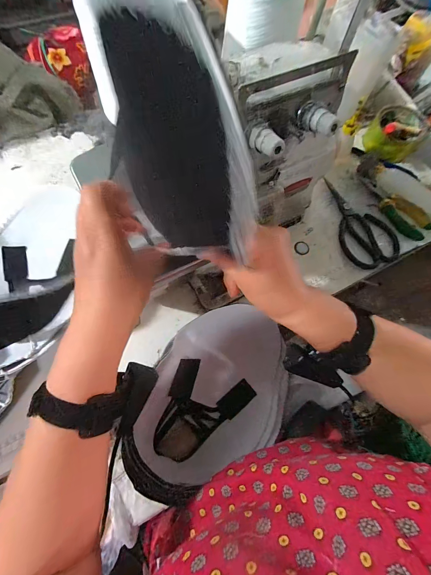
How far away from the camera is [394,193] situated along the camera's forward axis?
1.579ft

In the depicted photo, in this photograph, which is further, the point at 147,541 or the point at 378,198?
the point at 378,198

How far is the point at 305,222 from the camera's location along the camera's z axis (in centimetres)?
47.5

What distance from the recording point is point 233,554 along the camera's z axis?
17.8 cm

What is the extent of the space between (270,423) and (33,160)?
609 mm

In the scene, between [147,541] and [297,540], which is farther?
[147,541]

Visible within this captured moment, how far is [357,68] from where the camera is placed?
466mm

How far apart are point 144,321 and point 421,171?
0.580 m

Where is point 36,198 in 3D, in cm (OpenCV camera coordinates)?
(-30.4, -14.8, 45.1)

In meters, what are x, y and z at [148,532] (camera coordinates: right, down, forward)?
(-0.098, 0.360, 0.364)

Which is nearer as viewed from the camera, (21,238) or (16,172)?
(21,238)

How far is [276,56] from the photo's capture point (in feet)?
0.968

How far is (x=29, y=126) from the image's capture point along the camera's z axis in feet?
1.654

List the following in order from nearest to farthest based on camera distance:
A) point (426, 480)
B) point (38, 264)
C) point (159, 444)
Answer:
point (426, 480)
point (159, 444)
point (38, 264)

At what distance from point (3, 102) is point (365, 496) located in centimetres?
71.3

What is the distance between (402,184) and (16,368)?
0.668m

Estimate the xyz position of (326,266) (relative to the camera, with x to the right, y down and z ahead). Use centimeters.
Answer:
(18.5, -3.3, 44.7)

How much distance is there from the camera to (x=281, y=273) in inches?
10.17

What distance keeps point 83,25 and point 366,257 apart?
54.9 cm

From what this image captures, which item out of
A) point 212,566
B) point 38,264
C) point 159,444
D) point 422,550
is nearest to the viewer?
point 422,550

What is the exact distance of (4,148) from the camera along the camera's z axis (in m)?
0.490

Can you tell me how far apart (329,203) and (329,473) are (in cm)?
42.4

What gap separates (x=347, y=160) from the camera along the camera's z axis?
510 millimetres
